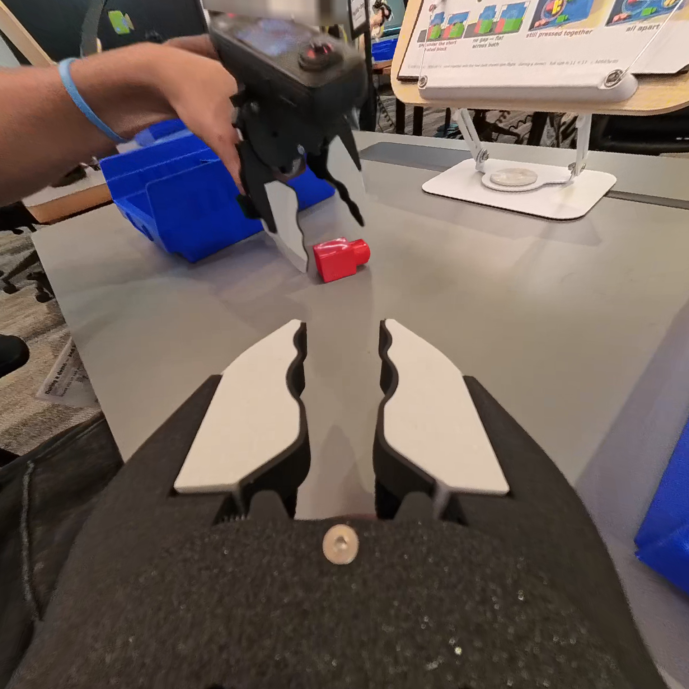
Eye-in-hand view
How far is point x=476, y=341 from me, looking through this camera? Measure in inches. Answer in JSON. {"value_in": 9.4}
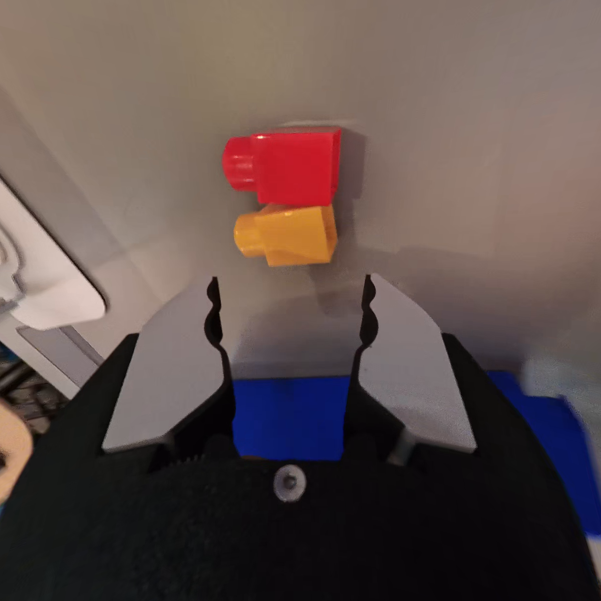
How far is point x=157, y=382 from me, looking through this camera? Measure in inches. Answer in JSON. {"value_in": 2.8}
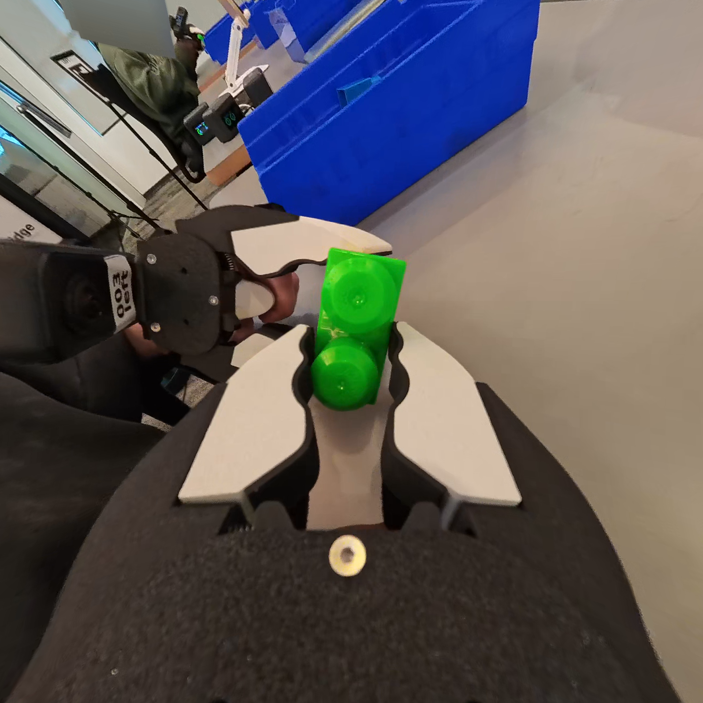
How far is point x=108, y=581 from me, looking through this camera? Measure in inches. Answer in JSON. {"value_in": 1.9}
